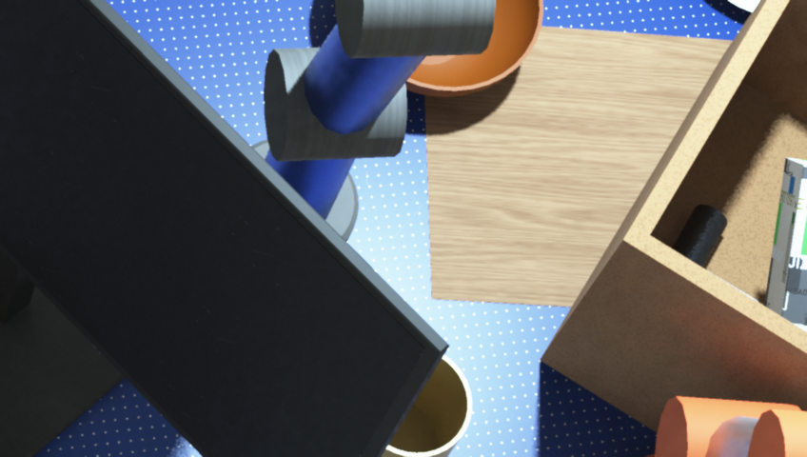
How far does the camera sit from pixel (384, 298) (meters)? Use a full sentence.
The range from the camera to pixel (384, 298) is 1.76 m.
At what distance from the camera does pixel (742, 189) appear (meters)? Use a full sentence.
The distance between the lens and pixel (742, 189) is 2.42 m.
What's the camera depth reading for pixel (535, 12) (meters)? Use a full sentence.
Relative to the camera, pixel (535, 12) sits at a depth of 2.39 m.
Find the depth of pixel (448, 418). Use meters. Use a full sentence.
Pixel (448, 418) is at a depth of 2.26 m.
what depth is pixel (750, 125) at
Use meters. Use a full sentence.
The depth of pixel (750, 125) is 2.45 m.
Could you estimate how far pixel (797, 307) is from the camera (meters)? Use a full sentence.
Pixel (797, 307) appears at a camera distance of 2.23 m.
